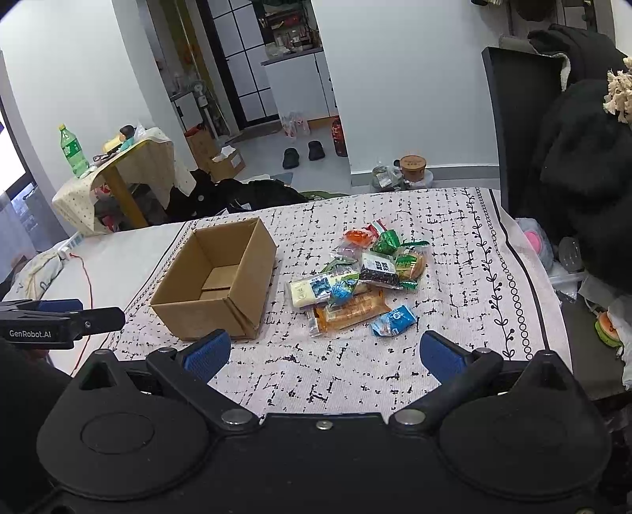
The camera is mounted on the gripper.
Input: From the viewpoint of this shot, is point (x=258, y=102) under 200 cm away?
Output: Nope.
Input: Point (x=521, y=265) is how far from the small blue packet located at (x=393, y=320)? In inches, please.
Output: About 8.6 in.
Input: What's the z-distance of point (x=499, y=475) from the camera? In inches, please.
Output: About 1.3 in.
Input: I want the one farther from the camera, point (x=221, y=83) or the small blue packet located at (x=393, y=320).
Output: Point (x=221, y=83).
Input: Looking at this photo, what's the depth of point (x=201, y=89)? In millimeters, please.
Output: About 2640 mm.
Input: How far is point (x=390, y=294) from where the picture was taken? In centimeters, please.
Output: About 44.9 cm.
